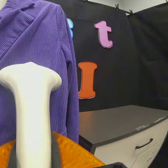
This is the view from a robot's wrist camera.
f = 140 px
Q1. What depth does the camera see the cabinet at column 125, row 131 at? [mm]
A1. around 435 mm

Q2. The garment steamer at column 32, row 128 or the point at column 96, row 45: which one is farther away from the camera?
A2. the point at column 96, row 45

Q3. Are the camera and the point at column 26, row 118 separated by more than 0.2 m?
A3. no

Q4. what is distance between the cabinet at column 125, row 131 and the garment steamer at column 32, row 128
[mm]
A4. around 400 mm

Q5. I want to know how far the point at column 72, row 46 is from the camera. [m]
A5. around 0.346 m

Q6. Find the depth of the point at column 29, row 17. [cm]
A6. around 25.8 cm

